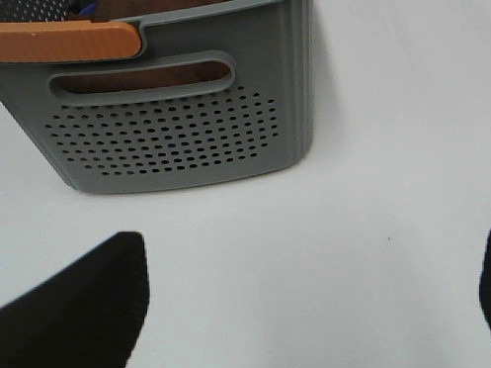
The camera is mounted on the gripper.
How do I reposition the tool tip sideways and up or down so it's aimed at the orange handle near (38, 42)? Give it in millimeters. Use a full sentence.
To face the orange handle near (38, 42) head-on, the hand should translate 157 mm to the left and 23 mm up.

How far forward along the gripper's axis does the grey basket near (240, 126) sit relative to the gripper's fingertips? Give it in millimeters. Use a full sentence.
Along where the gripper points, the separation between its tips and the grey basket near (240, 126) is 260 mm.

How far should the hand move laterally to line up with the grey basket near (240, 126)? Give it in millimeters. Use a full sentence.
Relative to the jaws, the side-to-side position of the grey basket near (240, 126) is 54 mm to the left.

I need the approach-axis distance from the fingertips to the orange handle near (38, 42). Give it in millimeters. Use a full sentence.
Only counting the approach direction, the orange handle near (38, 42) is forward of the fingertip plane by 185 mm.

